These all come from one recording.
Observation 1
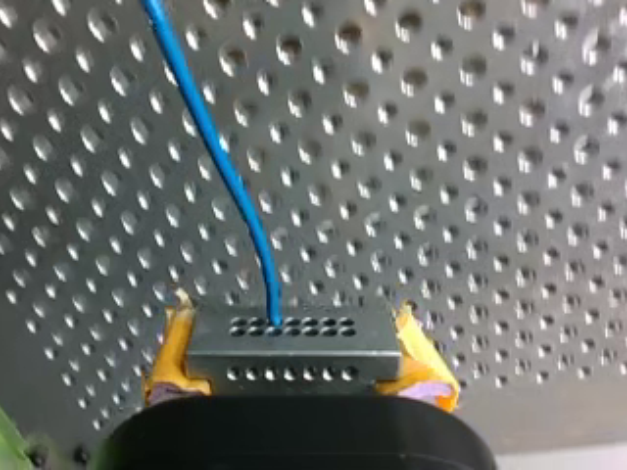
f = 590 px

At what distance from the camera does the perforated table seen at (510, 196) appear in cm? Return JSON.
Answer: {"result_cm": 24.0}
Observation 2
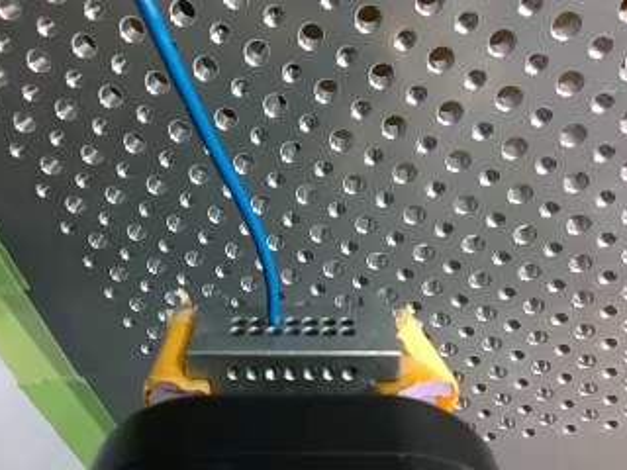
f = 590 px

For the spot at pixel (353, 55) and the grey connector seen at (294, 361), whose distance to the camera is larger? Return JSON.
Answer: {"result": "spot at pixel (353, 55)"}
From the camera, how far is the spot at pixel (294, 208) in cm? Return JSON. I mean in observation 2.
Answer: {"result_cm": 24.7}
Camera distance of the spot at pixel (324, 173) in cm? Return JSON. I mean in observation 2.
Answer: {"result_cm": 23.8}
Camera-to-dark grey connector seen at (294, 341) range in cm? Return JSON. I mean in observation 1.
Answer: {"result_cm": 11.5}
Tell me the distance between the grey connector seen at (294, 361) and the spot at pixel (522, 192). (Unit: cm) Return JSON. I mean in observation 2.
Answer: {"result_cm": 16.2}
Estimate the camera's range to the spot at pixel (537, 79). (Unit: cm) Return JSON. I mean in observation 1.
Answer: {"result_cm": 21.1}
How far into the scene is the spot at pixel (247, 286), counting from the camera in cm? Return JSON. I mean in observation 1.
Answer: {"result_cm": 26.9}
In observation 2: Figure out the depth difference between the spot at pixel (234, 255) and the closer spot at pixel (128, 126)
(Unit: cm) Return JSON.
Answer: {"result_cm": 3.6}
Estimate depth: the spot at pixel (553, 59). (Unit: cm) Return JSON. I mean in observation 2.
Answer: {"result_cm": 20.5}
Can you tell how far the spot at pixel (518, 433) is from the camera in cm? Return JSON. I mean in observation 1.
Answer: {"result_cm": 33.4}
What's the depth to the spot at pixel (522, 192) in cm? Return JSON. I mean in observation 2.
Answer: {"result_cm": 23.8}
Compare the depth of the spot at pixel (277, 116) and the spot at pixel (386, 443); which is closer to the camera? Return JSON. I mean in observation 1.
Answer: {"result": "spot at pixel (386, 443)"}
